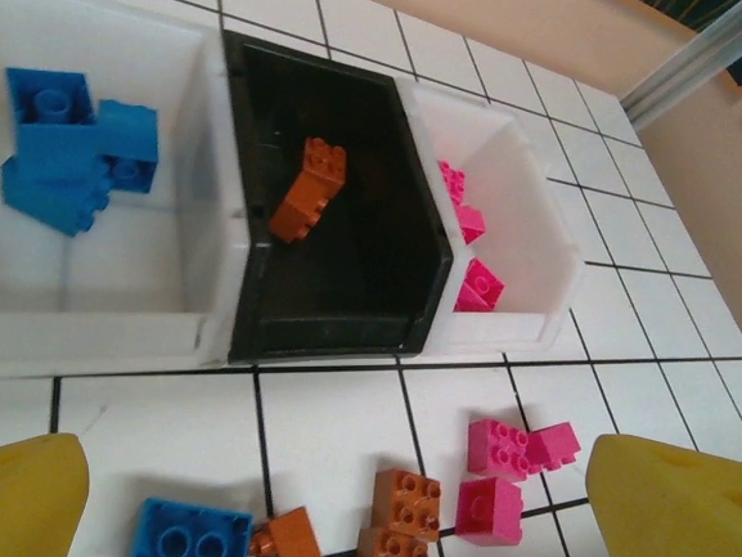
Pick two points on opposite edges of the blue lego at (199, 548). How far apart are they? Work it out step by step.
Actual size ≈ 4.8 cm
Endpoints: (135, 537), (246, 556)
Size in pixels = √((246 − 135)² + (556 − 537)²) = 113 px
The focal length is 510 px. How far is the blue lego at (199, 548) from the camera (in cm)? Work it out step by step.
Depth = focal length × actual size / size in pixels = 510 × 4.8 / 113 = 21.7 cm
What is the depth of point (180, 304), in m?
0.28
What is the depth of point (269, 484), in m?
0.26
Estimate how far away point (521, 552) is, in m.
0.31
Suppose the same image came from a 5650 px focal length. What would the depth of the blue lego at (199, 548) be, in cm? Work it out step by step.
Depth = focal length × actual size / size in pixels = 5650 × 4.8 / 113 = 240.0 cm
